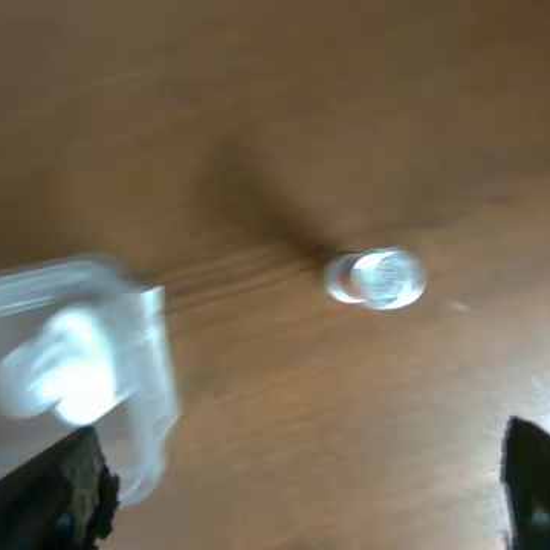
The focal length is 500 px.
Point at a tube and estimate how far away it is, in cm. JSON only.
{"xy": [376, 278], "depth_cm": 22.2}
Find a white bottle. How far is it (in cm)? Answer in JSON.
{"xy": [49, 375], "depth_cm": 23.7}
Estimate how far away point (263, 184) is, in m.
0.359
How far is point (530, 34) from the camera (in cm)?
35.5
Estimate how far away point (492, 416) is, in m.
0.352
